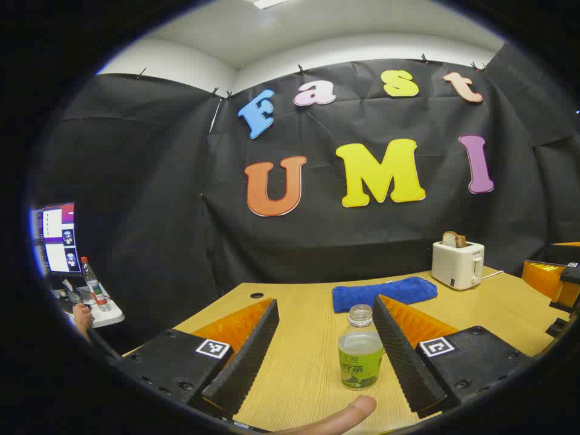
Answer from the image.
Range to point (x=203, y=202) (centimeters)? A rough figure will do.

86 cm

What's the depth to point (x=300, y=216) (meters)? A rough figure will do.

0.71 m

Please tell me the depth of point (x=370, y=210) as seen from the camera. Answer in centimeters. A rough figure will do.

63 cm

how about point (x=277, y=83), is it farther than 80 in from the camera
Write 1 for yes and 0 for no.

0

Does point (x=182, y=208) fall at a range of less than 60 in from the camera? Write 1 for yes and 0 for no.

1

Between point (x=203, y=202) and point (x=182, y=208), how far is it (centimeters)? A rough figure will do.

12 cm

